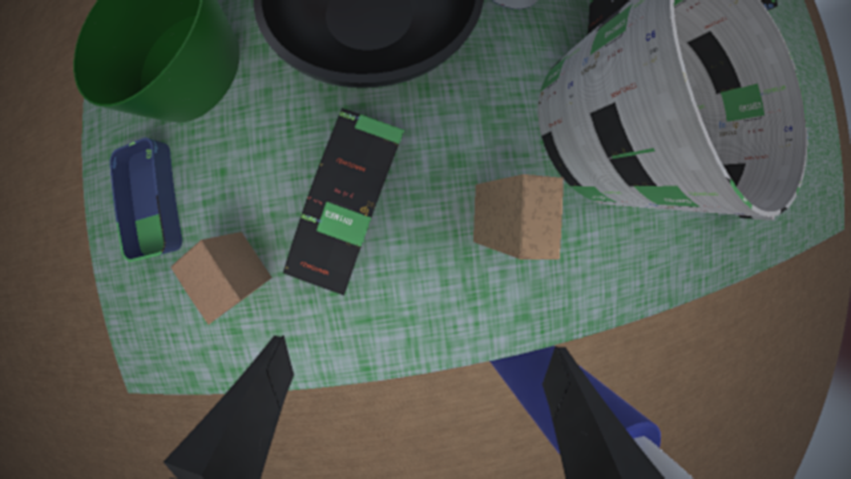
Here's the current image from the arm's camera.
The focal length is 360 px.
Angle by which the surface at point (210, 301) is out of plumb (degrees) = 90
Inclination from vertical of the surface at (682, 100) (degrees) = 0
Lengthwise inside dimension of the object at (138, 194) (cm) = 7.4
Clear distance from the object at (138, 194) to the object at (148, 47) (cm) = 1.3
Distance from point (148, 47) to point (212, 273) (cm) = 18.3
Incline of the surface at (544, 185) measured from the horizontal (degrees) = 0
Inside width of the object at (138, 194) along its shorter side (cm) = 3.8
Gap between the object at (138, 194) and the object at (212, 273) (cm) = 2.8
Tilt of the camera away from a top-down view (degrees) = 9
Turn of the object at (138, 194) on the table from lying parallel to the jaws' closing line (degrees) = 78
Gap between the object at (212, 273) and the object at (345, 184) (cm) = 1.4
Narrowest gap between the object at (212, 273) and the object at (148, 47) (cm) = 8.0
